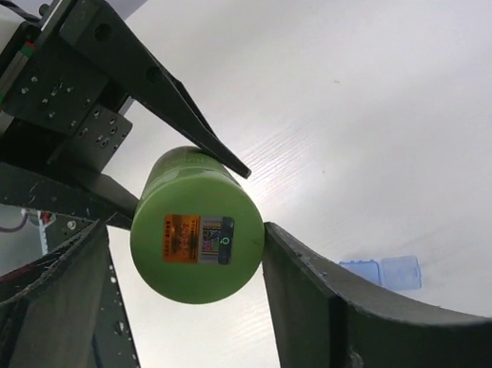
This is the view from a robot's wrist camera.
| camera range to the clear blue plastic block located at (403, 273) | 34.0 centimeters |
